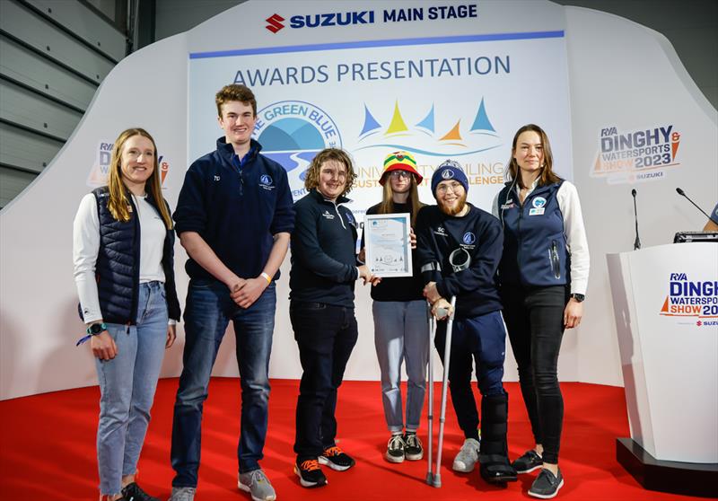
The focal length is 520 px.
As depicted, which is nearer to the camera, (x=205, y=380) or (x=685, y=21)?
(x=205, y=380)

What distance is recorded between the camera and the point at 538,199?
2.43m

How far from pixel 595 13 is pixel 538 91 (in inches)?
34.0

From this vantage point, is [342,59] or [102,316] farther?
[342,59]

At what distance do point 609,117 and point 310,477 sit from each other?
4.20 metres

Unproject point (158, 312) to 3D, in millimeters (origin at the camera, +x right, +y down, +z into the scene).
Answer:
(-802, 246, 2072)

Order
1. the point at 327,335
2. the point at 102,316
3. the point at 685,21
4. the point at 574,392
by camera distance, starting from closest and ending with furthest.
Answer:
the point at 102,316 → the point at 327,335 → the point at 574,392 → the point at 685,21

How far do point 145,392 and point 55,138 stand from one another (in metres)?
4.62

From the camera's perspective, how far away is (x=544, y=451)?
2305 millimetres

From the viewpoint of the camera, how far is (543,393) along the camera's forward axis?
2312mm

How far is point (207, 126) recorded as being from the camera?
521 cm

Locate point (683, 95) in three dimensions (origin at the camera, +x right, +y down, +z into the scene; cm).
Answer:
(288, -137, 460)

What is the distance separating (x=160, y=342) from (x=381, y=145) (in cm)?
348

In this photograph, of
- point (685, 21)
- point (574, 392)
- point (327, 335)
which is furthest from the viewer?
point (685, 21)

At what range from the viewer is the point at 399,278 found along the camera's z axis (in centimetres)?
277

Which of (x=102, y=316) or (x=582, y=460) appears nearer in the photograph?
(x=102, y=316)

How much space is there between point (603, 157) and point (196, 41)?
416 centimetres

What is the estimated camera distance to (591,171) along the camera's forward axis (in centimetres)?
482

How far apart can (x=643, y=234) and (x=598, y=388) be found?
56.1 inches

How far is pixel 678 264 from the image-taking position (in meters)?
2.34

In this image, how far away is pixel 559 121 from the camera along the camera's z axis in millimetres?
4855

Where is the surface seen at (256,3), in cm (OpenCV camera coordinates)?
(-105, -252, 528)

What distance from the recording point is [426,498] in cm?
221
